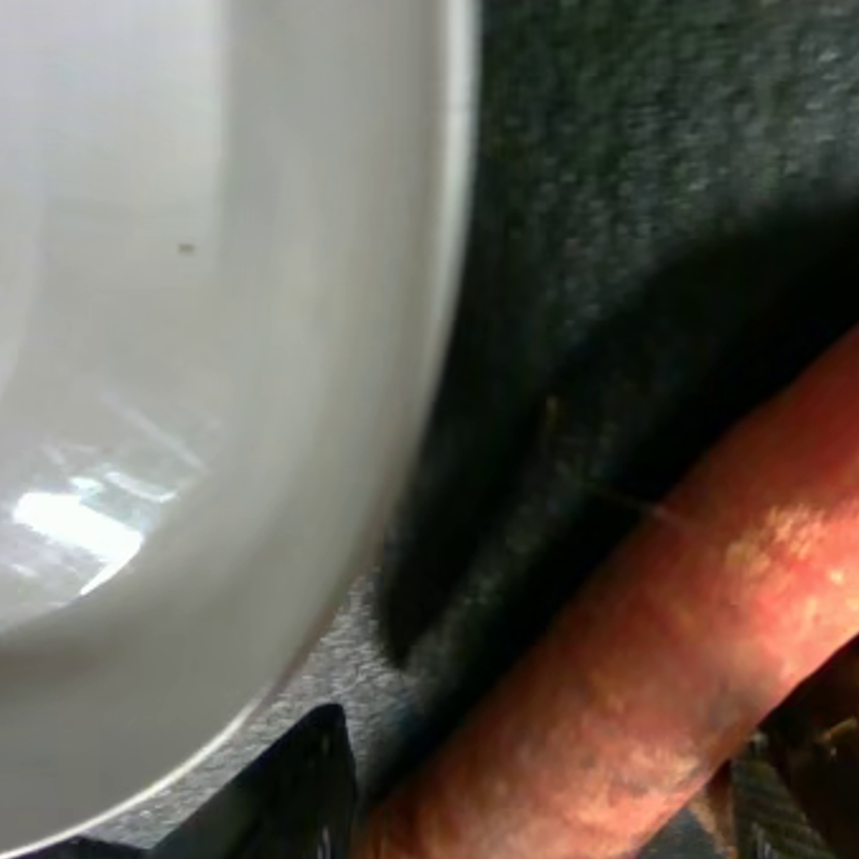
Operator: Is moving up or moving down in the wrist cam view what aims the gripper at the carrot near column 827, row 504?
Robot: up
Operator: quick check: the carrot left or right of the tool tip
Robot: right
